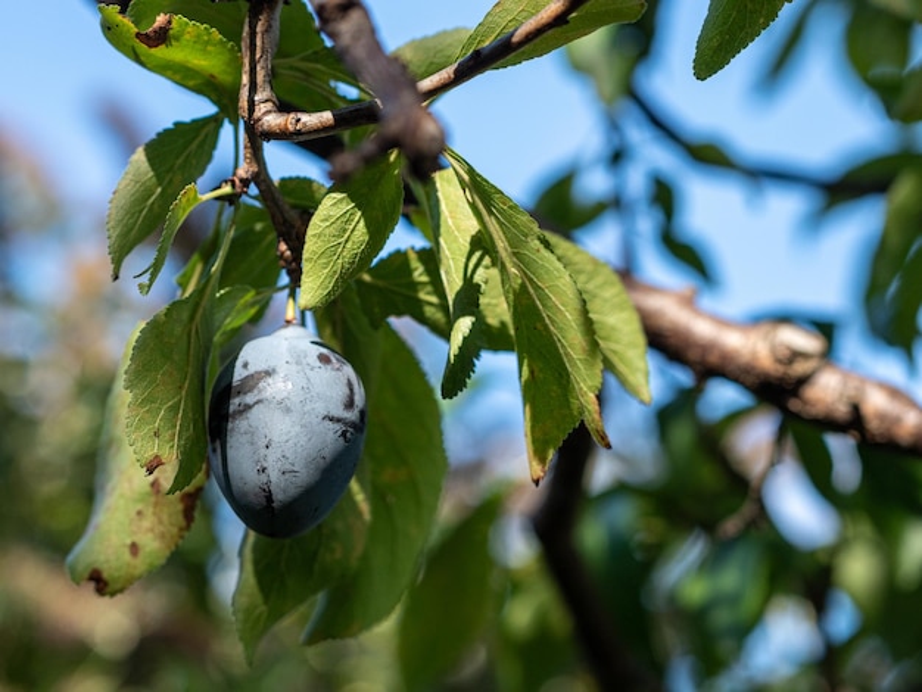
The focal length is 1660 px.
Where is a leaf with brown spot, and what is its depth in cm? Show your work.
Pixel: (128, 510)
Edges: (122, 589), (137, 330)
Size in pixels = sqrt((137 - 122)^2 + (589 - 330)^2) = 259 px
Actual size: about 5.7 cm
Distance from the camera = focal length * actual size / size in pixels = 1660 * 5.7 / 259 = 36.5 cm
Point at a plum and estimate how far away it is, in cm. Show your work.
Pixel: (286, 430)
Edges: (274, 536), (296, 326)
Size in pixels = sqrt((296 - 274)^2 + (536 - 326)^2) = 211 px
Actual size: about 4.1 cm
Distance from the camera = focal length * actual size / size in pixels = 1660 * 4.1 / 211 = 32.3 cm
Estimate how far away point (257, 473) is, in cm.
32.1
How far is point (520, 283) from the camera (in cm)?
31.6
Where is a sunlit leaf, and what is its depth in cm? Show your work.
Pixel: (541, 323)
Edges: (452, 152), (600, 443)
Size in pixels = sqrt((600 - 452)^2 + (443 - 152)^2) = 326 px
Actual size: about 6.2 cm
Distance from the camera = focal length * actual size / size in pixels = 1660 * 6.2 / 326 = 31.6 cm
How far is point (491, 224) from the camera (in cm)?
31.6
